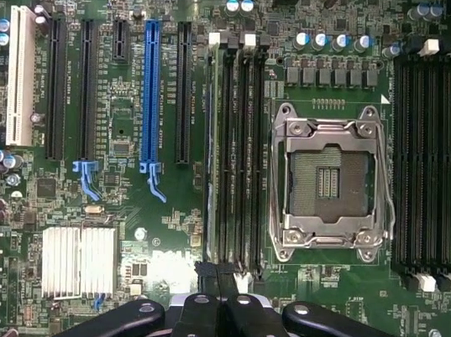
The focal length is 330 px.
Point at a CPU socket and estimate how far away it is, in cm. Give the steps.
Position in the image: (329, 194)
Edges: (331, 248), (332, 119)
Size in pixels = √((332 − 331)² + (248 − 119)²) = 129 px
Actual size ≈ 8.5 cm
Distance = focal length × actual size ÷ size in pixels = 330 × 8.5 ÷ 129 = 21.7 cm
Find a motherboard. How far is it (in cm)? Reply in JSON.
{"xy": [245, 108], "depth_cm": 21.8}
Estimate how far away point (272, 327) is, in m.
0.084
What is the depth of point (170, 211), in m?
0.217
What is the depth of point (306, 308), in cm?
9.4
